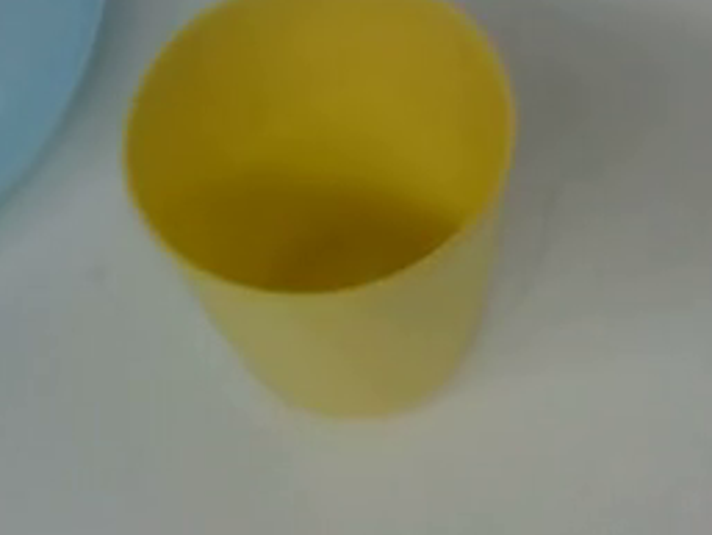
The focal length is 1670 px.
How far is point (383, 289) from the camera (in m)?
0.315
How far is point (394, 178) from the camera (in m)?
0.387
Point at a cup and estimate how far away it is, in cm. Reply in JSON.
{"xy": [319, 137], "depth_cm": 38.0}
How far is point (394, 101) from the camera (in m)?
0.365
